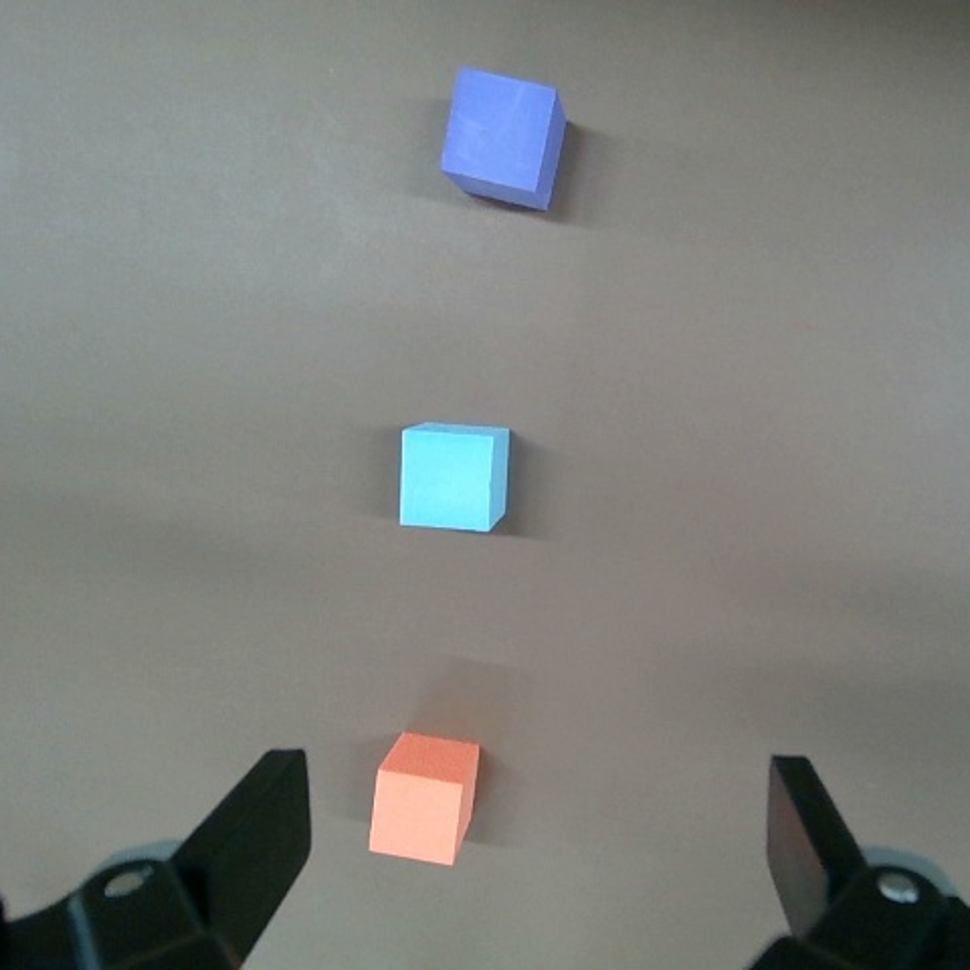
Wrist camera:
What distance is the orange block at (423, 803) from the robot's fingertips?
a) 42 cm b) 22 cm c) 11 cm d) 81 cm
a)
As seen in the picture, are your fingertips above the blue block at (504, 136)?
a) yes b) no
b)
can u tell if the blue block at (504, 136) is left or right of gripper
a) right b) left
b)
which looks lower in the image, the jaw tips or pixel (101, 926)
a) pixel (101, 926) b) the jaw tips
a)
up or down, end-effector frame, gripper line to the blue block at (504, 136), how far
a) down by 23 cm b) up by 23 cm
b)
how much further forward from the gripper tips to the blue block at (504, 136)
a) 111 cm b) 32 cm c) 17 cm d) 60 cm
b)
